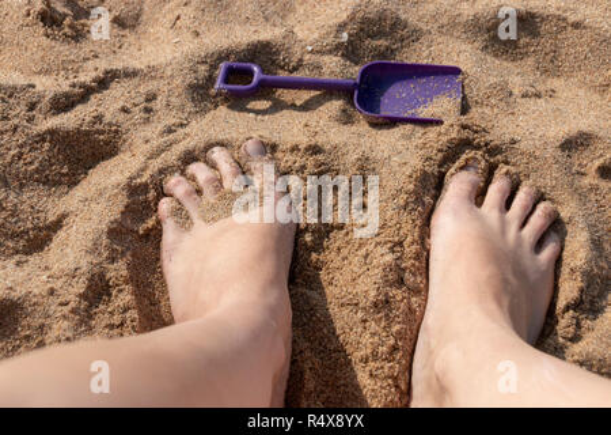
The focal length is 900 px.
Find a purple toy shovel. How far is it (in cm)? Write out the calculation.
Location: (367, 89)
Endpoints: (217, 80), (459, 91)
Span in pixels = sqrt((459 - 217)**2 + (91 - 80)**2) = 242 px
True span ~ 19.0 cm
Distance = focal length * true span / span in pixels = 900 * 19.0 / 242 = 70.7 cm
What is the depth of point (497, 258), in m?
0.65
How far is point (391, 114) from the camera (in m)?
0.69
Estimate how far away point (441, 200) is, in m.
0.67
